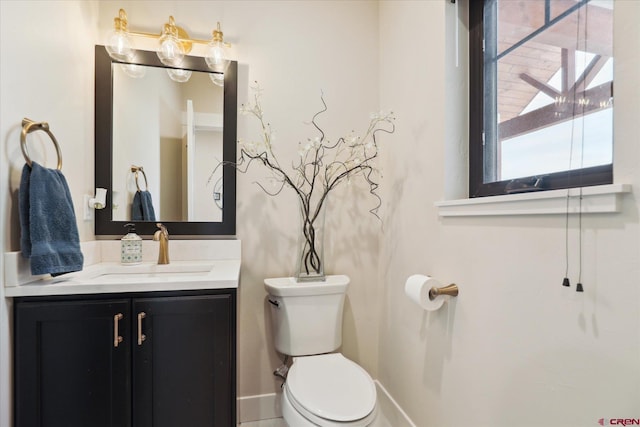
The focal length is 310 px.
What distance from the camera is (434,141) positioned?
1334mm

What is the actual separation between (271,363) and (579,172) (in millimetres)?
1654

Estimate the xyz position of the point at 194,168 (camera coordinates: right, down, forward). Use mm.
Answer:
(-674, -242, 1669)

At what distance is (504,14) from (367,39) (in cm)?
91

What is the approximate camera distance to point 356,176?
1849 millimetres

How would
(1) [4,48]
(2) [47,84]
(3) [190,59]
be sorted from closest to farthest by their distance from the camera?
1. (1) [4,48]
2. (2) [47,84]
3. (3) [190,59]

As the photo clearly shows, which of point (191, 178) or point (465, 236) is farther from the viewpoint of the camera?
point (191, 178)

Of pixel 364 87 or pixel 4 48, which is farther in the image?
pixel 364 87

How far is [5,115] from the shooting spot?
1021 mm

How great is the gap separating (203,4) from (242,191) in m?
1.03

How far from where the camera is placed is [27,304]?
1.07 metres

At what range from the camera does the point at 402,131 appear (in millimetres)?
1613

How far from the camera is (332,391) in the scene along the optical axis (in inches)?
49.3

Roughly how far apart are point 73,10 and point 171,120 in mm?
576

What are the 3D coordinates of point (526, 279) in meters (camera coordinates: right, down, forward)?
(0.60, 0.19, 0.91)

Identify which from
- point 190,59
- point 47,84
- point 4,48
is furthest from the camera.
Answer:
point 190,59

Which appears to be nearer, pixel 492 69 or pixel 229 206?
pixel 492 69

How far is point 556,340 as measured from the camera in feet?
2.70

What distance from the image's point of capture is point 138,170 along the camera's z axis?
64.4 inches

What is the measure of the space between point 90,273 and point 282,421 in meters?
1.25

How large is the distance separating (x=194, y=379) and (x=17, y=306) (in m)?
0.65

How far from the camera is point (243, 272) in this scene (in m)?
1.73

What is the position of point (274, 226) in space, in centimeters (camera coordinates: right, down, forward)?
(-26, 7, 176)
